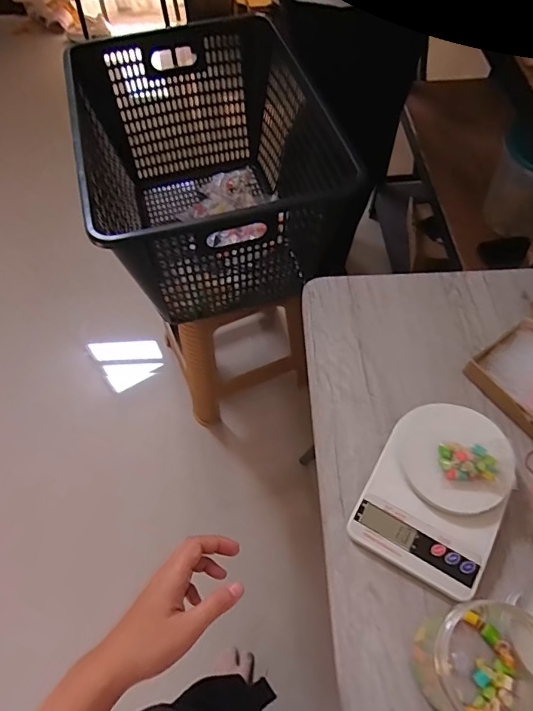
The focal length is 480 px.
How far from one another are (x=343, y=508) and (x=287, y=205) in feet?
1.448

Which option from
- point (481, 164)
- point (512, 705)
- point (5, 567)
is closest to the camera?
point (512, 705)

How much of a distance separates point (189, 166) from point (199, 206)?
126mm

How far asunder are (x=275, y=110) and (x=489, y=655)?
1132mm

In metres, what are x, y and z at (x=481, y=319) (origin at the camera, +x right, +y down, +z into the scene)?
(0.281, -0.046, 0.621)

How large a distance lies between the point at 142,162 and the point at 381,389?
0.918 metres

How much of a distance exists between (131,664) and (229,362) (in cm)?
142.0

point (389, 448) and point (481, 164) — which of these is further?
point (481, 164)

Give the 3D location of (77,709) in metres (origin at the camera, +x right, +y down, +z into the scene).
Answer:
(-0.127, 0.238, 0.320)

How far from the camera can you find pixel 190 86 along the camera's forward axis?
3.545ft

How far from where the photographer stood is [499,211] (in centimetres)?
108.6

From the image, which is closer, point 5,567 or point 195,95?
point 195,95

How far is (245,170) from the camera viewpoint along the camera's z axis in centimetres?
121.9

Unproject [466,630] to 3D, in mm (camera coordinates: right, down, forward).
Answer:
(188, 258, 447)

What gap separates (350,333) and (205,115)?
78.8cm

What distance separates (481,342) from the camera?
0.604m

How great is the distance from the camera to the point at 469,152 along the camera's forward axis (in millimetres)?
1280

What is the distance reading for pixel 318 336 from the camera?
620 millimetres

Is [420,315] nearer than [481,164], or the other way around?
[420,315]

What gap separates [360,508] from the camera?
48.8 cm

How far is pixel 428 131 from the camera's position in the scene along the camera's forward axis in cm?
133.3

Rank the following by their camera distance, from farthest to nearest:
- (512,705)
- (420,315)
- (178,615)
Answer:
1. (420,315)
2. (512,705)
3. (178,615)

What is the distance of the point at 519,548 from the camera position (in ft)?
1.581
